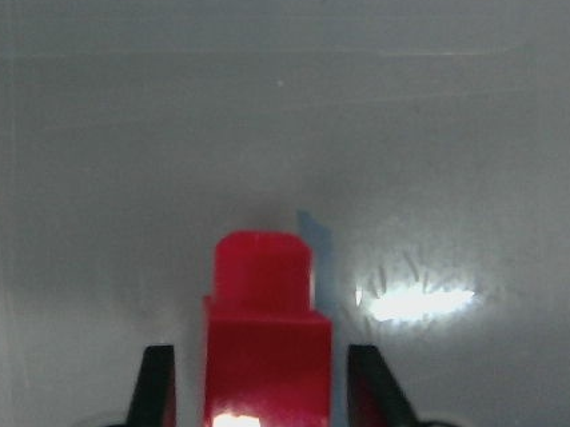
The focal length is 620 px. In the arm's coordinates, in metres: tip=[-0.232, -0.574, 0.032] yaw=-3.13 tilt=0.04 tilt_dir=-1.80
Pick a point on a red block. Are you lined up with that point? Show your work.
Red block: pixel (267, 370)
Spot straight below the gripper: (267, 374)
Offset right in the image: about -0.001 m
Offset up in the image: about 0.007 m
Image right, in the arm's axes = (cos(yaw), sin(yaw)) = (cos(-3.13), sin(-3.13)) = (-1.000, -0.012)
Image up, in the arm's axes = (-sin(yaw), cos(yaw)) = (0.012, -1.000)
Move = offset right * image right + offset up * image up = -0.001 * (-1.000, -0.012) + 0.007 * (0.012, -1.000) = (0.001, -0.007) m
Target = tip + move = (-0.232, -0.574) + (0.001, -0.007) = (-0.231, -0.581) m
Length of the move = sqrt(0.001^2 + (-0.007)^2) = 0.007 m
Lined up (within 0.02 m)? 0.007 < 0.02, so yes
